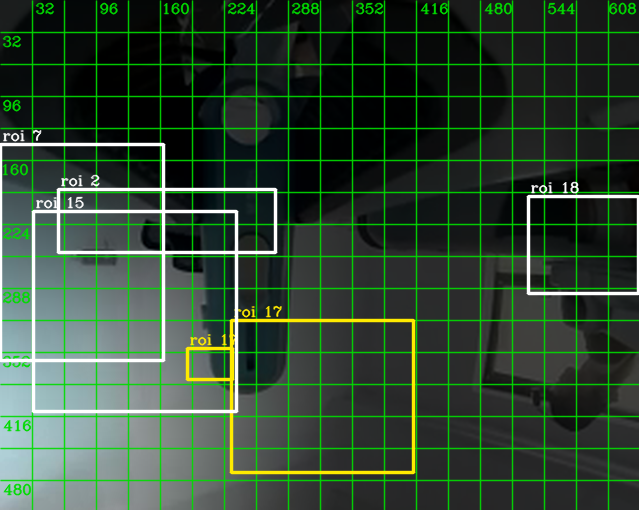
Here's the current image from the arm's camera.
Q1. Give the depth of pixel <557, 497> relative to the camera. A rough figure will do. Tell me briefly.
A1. Along the camera's viewing axis, pixel <557, 497> is 6 ft out.

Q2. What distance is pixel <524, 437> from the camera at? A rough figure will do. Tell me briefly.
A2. Looking through the camera, pixel <524, 437> is about 8 ft away.

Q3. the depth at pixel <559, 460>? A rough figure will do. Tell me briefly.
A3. The camera sees pixel <559, 460> at a depth of 6 ft.

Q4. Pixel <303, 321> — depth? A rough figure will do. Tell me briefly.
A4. The estimated depth of pixel <303, 321> from the camera is 8 ft.

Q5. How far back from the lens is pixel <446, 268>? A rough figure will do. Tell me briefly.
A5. Seen from the camera, pixel <446, 268> lies at a depth of 10 ft.

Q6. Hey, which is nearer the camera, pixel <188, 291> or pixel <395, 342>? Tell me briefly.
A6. Comparing pixel <188, 291> and pixel <395, 342>, the smaller distance from the camera belongs to pixel <188, 291>.

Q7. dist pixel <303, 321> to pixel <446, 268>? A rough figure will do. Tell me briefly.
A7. The distance separating pixel <303, 321> and pixel <446, 268> is roughly 4 ft.

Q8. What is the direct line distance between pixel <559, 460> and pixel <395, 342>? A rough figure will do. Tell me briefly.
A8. The distance separating pixel <559, 460> and pixel <395, 342> is roughly 5 ft.

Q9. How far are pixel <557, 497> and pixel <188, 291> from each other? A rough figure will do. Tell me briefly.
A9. Taking depth into account, pixel <557, 497> and pixel <188, 291> are 9 ft apart.

